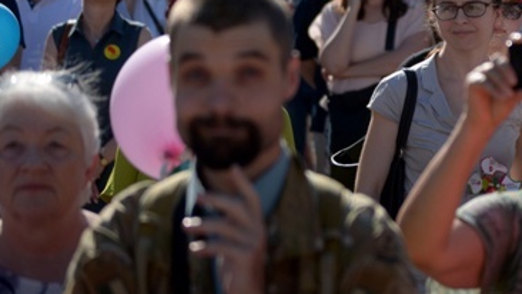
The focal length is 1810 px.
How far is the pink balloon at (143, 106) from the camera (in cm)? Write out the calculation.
Edges: (138, 47), (157, 178)
Real size ≈ 32.3 cm
Size in the image = √((157 − 138)² + (178 − 47)²) = 132 px
Depth = focal length × real size ÷ size in the image = 1810 × 32.3 ÷ 132 = 442.9 cm
